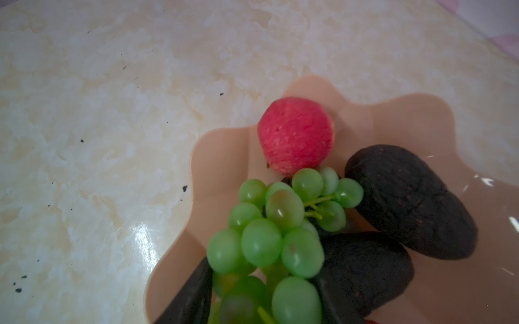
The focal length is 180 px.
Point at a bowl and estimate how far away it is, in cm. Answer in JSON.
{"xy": [467, 290], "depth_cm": 12.9}
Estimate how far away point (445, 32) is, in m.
0.243
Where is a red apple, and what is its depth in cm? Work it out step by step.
Pixel: (296, 133)
Edge pixels: (261, 146), (331, 120)
Apparent span = √((331 − 261)² + (146 − 120)²) = 75 px
Actual span ≈ 5.0 cm
Depth = focal length × actual span / apparent span = 180 × 5.0 / 75 = 12.0 cm
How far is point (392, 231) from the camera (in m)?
0.128
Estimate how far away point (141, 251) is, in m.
0.178
